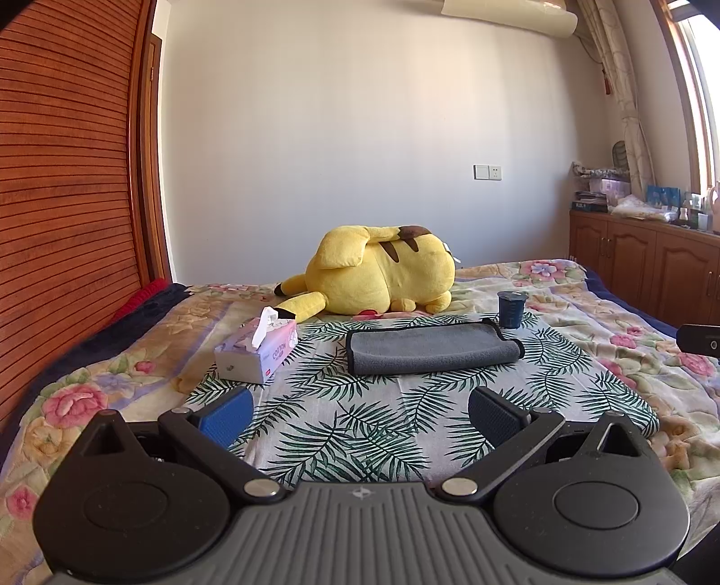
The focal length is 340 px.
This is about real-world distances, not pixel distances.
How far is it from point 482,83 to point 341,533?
6.734ft

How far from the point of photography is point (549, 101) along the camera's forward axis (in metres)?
1.481

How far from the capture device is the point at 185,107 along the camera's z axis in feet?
4.823

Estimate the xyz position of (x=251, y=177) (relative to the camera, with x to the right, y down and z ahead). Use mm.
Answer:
(-608, -726, 1643)

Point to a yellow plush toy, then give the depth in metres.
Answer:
(378,275), 0.799 metres

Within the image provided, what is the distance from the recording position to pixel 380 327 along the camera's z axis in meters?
0.674

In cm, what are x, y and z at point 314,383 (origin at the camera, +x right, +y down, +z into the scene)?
(-7.1, 10.3, 47.5)

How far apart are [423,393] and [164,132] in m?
2.023

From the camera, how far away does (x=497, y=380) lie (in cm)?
45.7

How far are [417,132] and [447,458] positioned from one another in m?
1.693

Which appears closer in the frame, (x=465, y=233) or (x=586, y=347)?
(x=586, y=347)

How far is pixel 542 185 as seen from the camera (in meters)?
1.657

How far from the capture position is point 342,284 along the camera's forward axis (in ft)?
2.536

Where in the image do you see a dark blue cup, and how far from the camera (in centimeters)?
[511,308], 62.5 centimeters

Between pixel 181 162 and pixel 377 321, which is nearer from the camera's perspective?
pixel 377 321

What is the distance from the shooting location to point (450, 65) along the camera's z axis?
1437 mm

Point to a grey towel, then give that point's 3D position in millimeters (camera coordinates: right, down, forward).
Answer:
(430, 349), at (111, 62, 550)

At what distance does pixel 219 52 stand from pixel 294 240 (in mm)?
1265

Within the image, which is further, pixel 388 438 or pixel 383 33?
pixel 383 33

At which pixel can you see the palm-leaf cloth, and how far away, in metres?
(360,423), 0.387 metres

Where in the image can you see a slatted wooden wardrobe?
(68, 203)

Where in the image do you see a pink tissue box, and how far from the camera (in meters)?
(262, 352), 0.473 meters

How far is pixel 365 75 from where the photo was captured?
4.809ft
